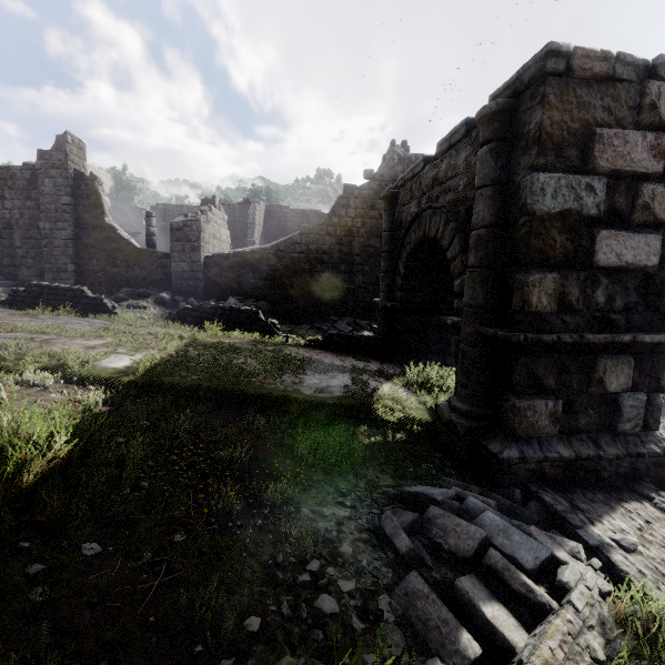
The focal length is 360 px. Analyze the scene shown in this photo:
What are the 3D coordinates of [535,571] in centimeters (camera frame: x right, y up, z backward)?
(201, -236, -360)

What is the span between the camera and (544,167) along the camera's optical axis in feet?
15.6

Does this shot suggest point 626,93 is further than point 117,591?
Yes

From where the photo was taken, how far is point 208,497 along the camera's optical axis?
3.96 meters

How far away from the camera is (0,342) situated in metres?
6.56

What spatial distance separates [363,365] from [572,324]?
469 cm

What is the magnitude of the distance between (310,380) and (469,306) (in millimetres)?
3463

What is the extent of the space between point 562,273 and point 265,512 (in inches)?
197

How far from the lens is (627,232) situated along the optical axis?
505cm

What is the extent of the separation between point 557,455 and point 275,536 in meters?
4.21

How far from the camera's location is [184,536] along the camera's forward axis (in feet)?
11.0

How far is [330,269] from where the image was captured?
1610 cm

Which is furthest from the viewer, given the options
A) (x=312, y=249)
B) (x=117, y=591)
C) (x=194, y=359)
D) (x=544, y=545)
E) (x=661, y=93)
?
(x=312, y=249)

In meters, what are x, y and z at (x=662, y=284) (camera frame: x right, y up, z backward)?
(4.88, 0.71, -5.32)

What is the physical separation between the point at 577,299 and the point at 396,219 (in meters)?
6.43

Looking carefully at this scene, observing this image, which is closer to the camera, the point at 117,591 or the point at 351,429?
the point at 117,591

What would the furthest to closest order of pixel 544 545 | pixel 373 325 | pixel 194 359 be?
pixel 373 325, pixel 194 359, pixel 544 545

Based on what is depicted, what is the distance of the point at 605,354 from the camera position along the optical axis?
17.6ft

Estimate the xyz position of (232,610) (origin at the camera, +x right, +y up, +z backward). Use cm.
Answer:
(-79, -218, -283)

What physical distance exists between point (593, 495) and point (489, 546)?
8.18 feet

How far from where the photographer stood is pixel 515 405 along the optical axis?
5.28 meters

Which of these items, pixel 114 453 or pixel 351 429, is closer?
pixel 114 453

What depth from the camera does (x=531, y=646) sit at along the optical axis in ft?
9.30
